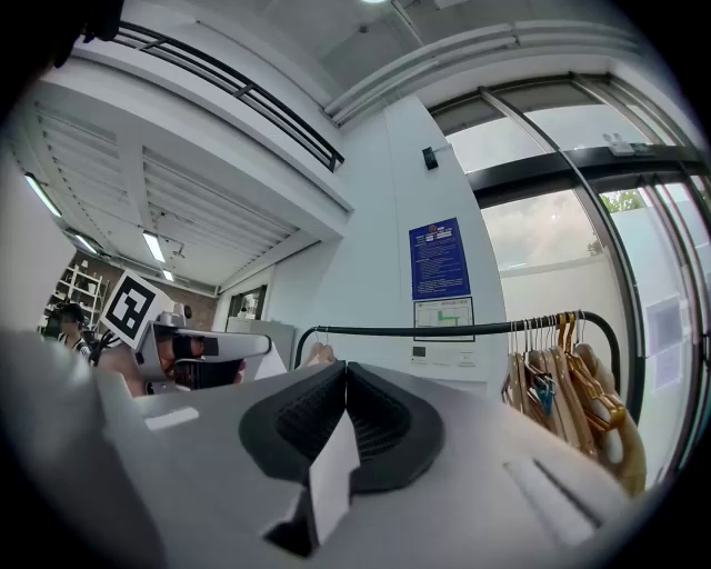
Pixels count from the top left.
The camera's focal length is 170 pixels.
nearer the camera? the point at 283,345 or the point at 282,157
the point at 282,157
nearer the camera? the point at 262,182 or the point at 310,160
the point at 262,182
Range to the point at 357,279? Give it in centimetres.
roughly 120.1 centimeters
Estimate the distance from the camera to the point at 289,181. Give it in centimetres.
roughly 107.9 centimeters
